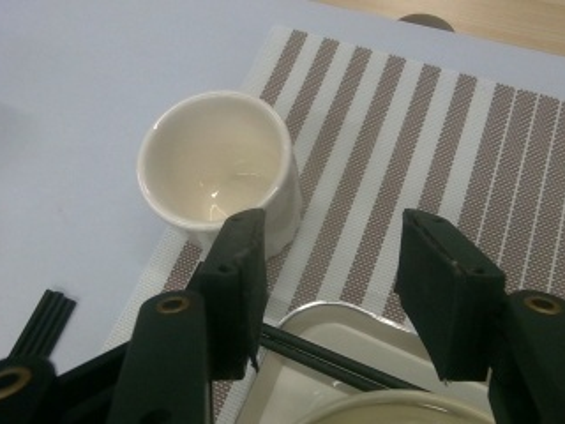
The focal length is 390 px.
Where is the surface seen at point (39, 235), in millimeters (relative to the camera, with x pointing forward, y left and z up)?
(231, 143, -14)

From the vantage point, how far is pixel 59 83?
0.27m

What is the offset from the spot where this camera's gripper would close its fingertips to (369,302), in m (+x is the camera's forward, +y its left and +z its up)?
(0.082, -0.031, -0.040)

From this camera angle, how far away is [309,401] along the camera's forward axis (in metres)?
0.18

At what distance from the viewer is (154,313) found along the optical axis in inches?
2.66

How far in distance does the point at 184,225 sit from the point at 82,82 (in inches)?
7.25

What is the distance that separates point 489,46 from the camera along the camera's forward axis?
23.9 centimetres

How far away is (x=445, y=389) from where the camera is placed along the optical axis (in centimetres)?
17.5

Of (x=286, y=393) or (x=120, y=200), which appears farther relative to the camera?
(x=120, y=200)

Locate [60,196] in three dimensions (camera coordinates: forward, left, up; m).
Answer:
(0.239, 0.135, 0.009)

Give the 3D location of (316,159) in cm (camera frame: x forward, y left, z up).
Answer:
(22.6, -2.0, 3.1)

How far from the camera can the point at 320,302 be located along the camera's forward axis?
7.58 inches

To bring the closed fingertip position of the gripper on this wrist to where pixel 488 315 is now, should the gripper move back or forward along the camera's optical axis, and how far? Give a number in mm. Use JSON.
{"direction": "back", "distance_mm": 41}

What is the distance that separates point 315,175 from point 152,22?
17.3 centimetres

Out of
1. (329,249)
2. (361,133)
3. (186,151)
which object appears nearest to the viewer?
(186,151)

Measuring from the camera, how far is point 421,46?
24.4 centimetres

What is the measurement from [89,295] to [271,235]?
11.2 centimetres

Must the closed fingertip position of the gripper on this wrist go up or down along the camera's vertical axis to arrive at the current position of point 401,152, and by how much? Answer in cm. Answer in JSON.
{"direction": "up", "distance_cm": 4.1}

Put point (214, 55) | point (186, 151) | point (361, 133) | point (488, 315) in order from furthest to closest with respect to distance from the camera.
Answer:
1. point (214, 55)
2. point (361, 133)
3. point (186, 151)
4. point (488, 315)

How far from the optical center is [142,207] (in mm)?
229

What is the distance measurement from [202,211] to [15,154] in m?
0.14

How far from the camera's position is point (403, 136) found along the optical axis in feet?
0.73

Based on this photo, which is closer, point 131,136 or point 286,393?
point 286,393

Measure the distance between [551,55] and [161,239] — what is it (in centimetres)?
26.2

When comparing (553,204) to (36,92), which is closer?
(553,204)

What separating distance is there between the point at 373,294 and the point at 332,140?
9.3 cm

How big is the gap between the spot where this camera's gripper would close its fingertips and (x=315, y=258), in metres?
0.10
